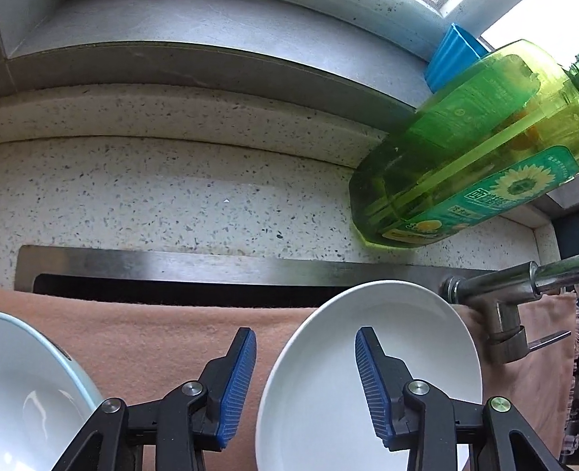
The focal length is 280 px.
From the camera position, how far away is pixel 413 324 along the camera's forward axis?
17.6cm

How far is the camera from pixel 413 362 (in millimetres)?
180

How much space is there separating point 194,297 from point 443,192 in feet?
0.580

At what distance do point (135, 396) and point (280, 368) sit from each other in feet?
0.271

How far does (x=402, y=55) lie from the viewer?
0.236 metres

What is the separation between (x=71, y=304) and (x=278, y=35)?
0.737 ft

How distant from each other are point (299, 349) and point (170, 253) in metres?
0.109

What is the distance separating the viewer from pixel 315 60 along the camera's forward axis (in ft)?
0.580

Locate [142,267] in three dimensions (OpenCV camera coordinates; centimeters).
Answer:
(-9.9, 2.0, 17.1)

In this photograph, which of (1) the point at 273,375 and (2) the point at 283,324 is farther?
(2) the point at 283,324

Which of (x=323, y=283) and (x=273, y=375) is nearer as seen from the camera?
(x=273, y=375)

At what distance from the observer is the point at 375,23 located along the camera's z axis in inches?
8.69

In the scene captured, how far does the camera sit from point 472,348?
17.1cm

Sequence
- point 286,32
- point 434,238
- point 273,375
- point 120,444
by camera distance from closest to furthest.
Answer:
point 120,444
point 273,375
point 286,32
point 434,238

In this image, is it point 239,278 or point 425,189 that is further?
point 239,278

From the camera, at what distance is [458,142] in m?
0.143

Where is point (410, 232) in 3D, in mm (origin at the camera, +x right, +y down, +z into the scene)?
(96, -3, 210)

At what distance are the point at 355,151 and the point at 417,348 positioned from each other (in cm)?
17.4

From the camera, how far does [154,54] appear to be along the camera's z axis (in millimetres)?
144

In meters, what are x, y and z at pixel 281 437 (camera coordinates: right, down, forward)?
(-0.006, 0.106, 0.122)

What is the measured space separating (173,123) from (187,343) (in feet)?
0.521

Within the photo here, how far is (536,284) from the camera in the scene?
0.168 meters

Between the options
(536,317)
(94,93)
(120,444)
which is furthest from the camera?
(536,317)
